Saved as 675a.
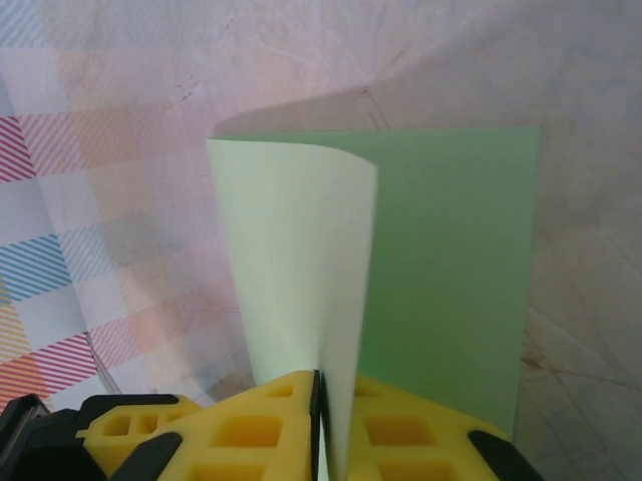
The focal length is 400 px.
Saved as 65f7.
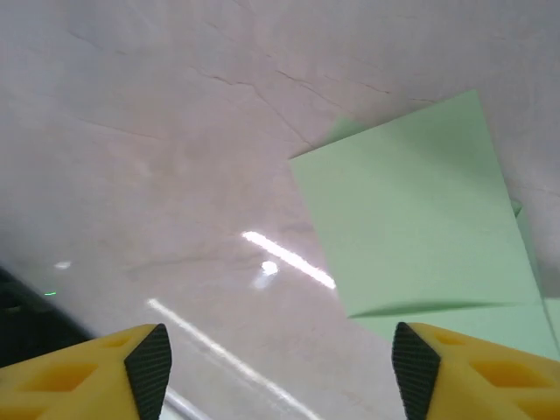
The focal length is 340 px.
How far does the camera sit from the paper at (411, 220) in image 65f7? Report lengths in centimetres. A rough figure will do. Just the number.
18
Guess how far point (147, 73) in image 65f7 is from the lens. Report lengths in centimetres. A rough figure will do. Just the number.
22
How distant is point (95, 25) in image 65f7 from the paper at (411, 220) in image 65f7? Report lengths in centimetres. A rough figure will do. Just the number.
23
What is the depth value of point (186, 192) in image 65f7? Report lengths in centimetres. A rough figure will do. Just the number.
22
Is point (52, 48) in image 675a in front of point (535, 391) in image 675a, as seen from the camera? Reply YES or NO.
NO.
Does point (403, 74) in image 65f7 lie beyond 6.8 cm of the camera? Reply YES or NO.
YES.
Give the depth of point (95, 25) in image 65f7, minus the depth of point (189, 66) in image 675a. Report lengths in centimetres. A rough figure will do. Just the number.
9
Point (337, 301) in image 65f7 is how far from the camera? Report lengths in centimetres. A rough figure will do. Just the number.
21
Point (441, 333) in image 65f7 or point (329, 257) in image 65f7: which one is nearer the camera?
point (441, 333) in image 65f7
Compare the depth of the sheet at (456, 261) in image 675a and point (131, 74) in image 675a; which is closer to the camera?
sheet at (456, 261) in image 675a
